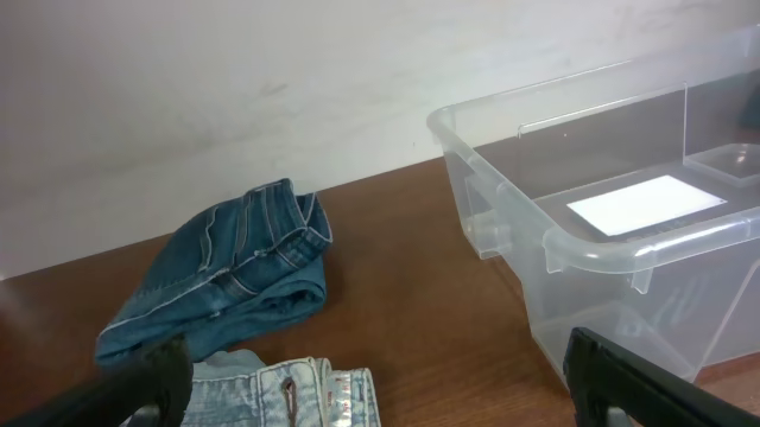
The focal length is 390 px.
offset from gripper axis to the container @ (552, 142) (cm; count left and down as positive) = [-18.5, 4.1]
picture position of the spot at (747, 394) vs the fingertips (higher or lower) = lower
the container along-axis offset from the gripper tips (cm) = 33.8
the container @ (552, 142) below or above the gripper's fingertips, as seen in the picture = above
